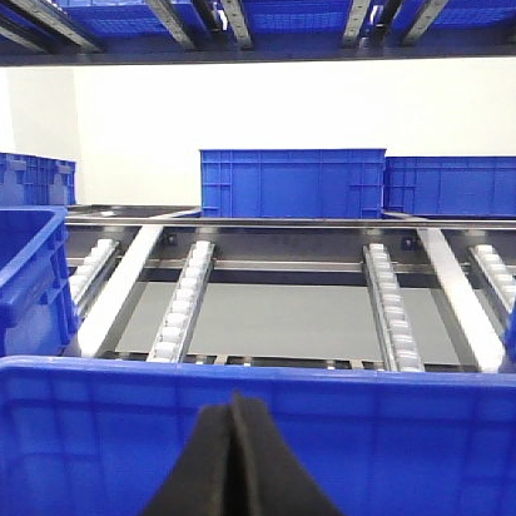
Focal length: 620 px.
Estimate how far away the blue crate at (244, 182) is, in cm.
145.0
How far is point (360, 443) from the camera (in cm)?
44.2
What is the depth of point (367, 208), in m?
1.454
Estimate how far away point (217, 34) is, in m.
1.951
